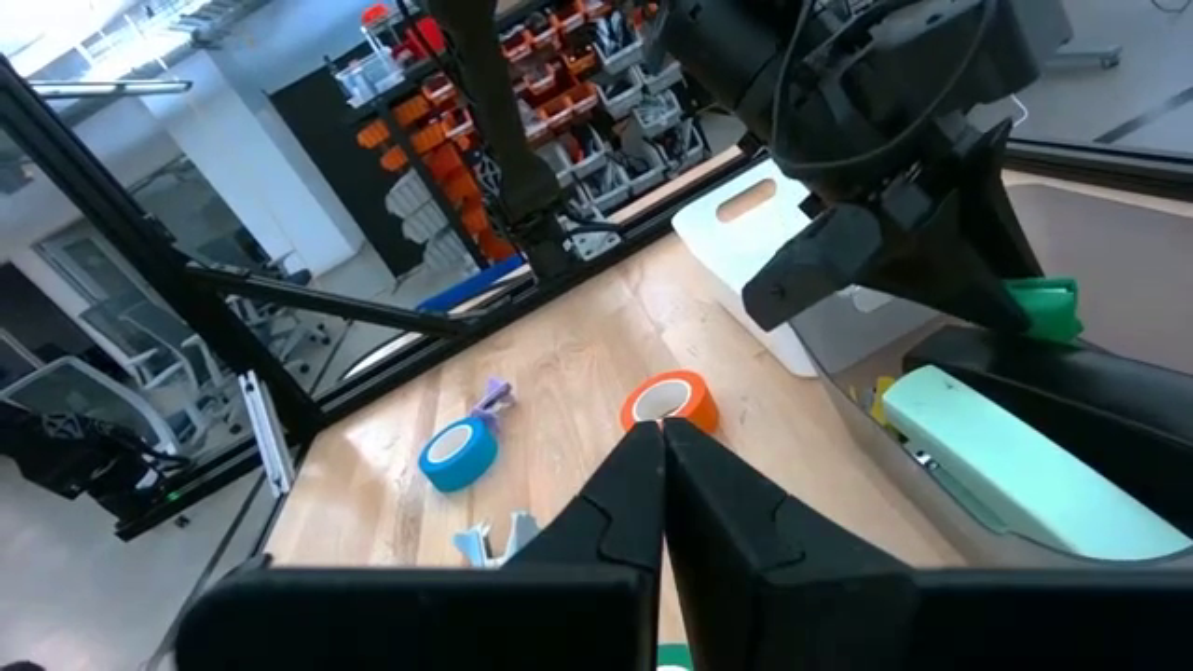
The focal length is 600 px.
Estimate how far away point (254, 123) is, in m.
4.48
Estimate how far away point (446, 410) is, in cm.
60.9
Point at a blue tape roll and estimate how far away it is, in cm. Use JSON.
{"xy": [457, 455], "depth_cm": 47.4}
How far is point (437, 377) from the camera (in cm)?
69.5
